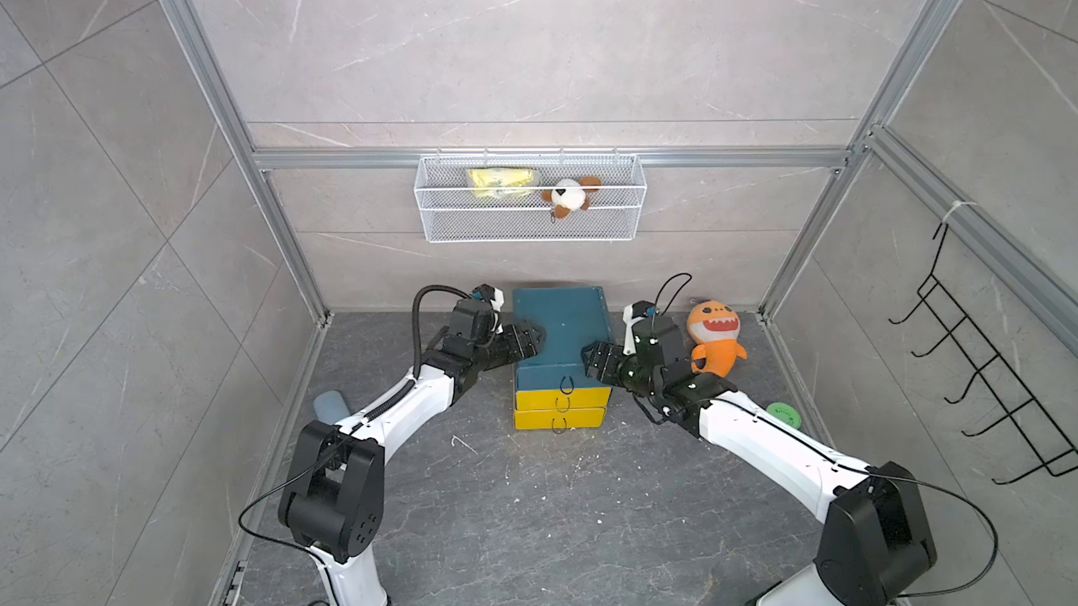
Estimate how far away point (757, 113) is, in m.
0.89
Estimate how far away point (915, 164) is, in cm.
78.6
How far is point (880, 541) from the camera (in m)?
0.44
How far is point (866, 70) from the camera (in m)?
0.84
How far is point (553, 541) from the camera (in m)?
0.86
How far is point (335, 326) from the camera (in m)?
1.21
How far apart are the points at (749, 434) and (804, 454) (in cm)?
5.9
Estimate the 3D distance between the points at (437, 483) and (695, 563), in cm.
49.9
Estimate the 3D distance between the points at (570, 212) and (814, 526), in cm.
74.2
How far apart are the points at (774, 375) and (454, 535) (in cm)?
80.9
